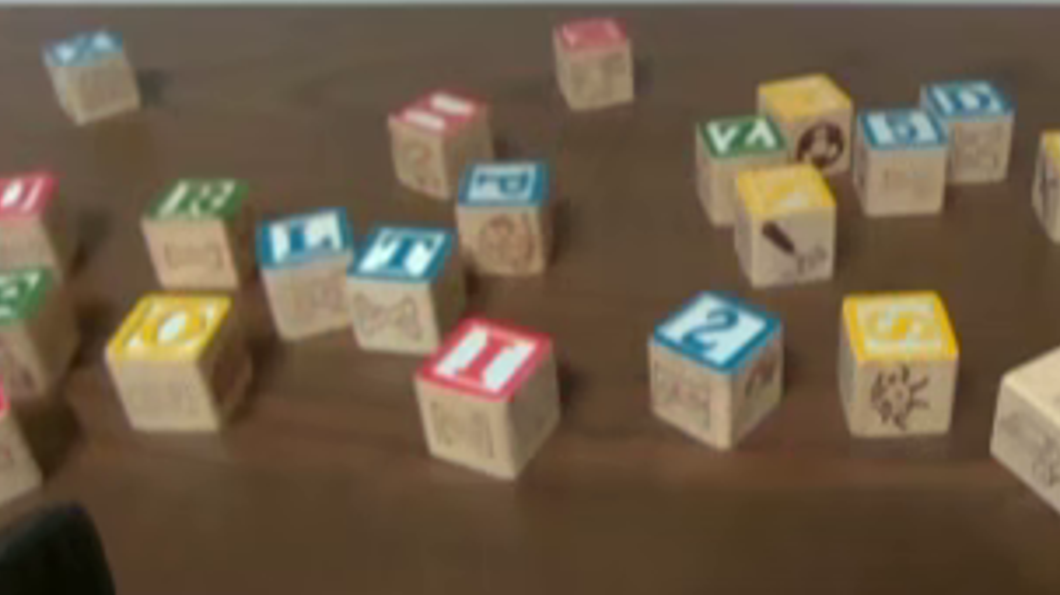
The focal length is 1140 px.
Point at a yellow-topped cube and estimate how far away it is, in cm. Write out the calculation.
Pixel: (897, 348)
Edge pixels: (899, 295), (899, 435)
Size in pixels = 435 − 295 = 140 px
Real size ≈ 4.1 cm
Depth = focal length × real size / size in pixels = 1140 × 4.1 / 140 = 33.4 cm
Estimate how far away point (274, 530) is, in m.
0.32
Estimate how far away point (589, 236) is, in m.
0.43
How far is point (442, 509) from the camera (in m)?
0.32
